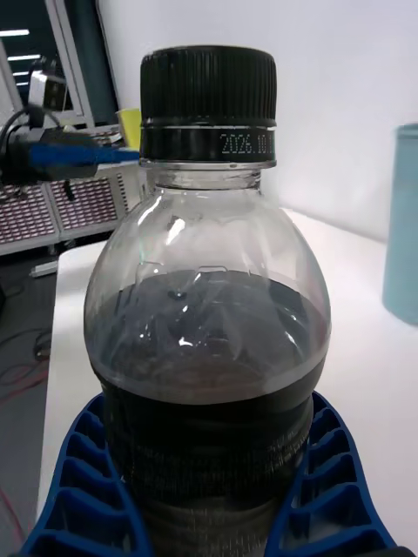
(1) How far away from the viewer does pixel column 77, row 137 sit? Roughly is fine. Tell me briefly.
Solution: Around 43cm.
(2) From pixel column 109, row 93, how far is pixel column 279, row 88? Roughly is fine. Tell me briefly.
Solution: Approximately 281cm.
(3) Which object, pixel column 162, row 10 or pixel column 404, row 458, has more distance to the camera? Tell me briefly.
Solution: Looks like pixel column 162, row 10.
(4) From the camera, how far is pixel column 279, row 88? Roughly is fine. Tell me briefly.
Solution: Approximately 84cm.
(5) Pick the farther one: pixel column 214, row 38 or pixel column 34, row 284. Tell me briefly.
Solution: Pixel column 34, row 284, I'd say.
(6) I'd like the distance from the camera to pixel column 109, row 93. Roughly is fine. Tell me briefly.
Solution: That's 312cm.
